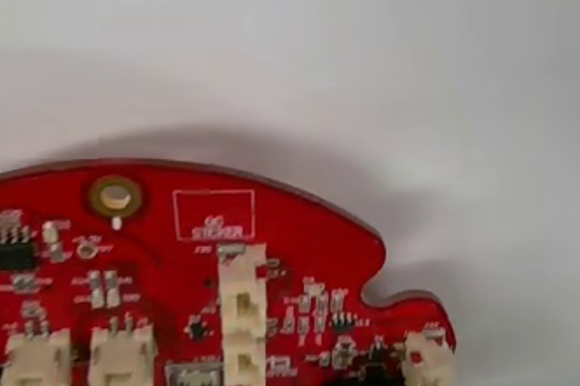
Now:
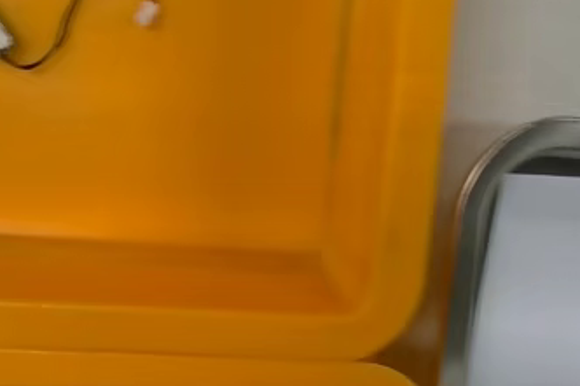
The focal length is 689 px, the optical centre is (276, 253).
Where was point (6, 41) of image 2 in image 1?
out of view
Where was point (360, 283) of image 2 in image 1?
out of view
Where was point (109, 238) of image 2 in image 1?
out of view
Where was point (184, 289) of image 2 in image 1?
out of view
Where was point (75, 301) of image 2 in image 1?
out of view
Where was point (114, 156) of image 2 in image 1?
out of view
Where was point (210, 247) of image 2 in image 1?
out of view
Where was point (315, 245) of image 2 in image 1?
out of view
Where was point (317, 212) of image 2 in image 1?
out of view
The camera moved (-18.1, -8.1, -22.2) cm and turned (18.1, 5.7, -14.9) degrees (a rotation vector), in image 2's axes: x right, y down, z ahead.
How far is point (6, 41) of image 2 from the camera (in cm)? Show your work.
Match in image 1: out of view, so can't triangulate
Depth by eye ≈ 24.3 cm
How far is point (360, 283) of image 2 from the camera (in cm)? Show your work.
Match in image 1: out of view, so can't triangulate
Depth by eye ≈ 22.2 cm
